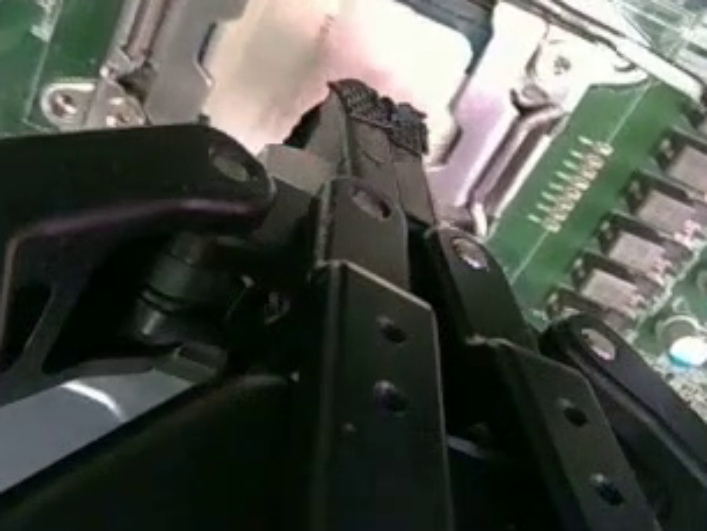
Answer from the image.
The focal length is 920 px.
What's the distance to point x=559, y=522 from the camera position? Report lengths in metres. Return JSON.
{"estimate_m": 0.082}
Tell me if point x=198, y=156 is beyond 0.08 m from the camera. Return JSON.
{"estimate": true}
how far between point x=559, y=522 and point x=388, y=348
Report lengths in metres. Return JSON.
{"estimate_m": 0.022}
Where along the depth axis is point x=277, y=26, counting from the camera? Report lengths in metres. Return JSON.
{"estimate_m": 0.162}
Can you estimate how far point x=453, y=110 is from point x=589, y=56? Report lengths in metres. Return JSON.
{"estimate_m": 0.026}
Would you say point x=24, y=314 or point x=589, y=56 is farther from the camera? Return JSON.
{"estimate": "point x=589, y=56"}
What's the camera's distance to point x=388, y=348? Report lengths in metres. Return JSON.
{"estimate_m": 0.090}
